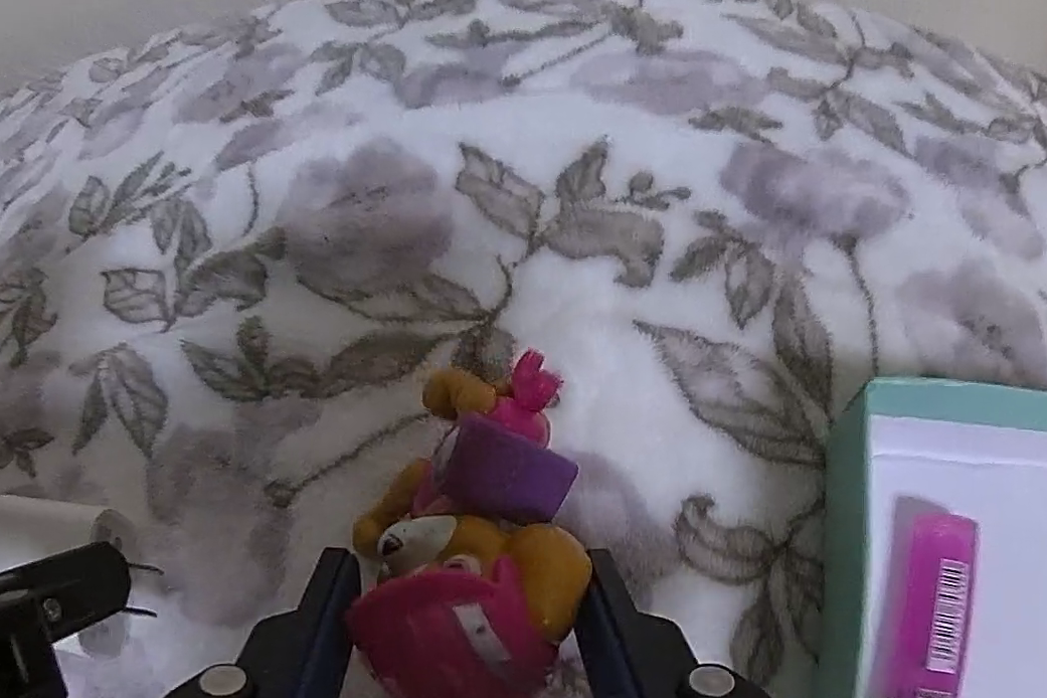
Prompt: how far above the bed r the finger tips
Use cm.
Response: Approximately 1.5 cm

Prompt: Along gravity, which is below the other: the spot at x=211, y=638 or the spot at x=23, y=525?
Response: The spot at x=211, y=638

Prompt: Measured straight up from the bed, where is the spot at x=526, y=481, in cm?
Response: Approximately 3.0 cm

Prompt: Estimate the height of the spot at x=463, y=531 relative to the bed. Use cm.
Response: Approximately 3.8 cm

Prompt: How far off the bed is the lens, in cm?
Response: Approximately 14.4 cm

